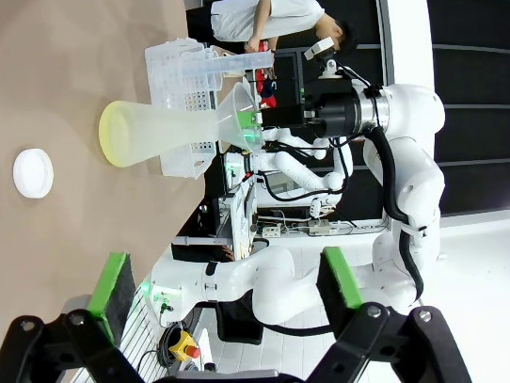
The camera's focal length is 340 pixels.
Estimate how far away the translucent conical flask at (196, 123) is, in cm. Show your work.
True span ≈ 22.4 cm
Opposite edges: (99, 136), (252, 116)
Span in pixels = √((252 - 99)² + (136 - 116)²) = 154 px
Depth = focal length · true span / span in pixels = 340 · 22.4 / 154 = 49.5 cm
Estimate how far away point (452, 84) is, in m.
3.896
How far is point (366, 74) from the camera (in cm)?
426.9
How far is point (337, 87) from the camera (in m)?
0.473
